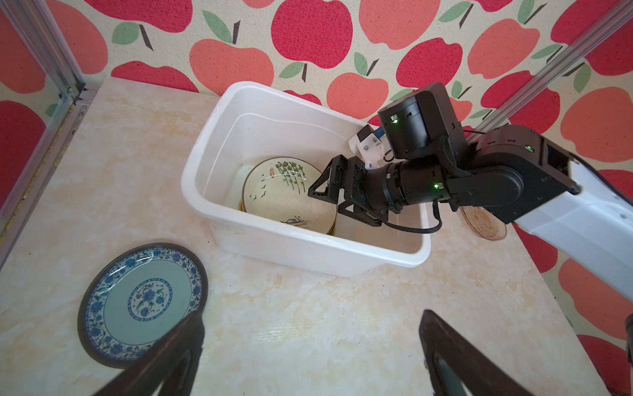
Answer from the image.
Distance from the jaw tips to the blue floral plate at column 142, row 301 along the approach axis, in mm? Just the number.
163
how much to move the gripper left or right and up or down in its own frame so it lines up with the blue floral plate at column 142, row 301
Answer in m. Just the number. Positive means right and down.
(-0.243, 0.187)
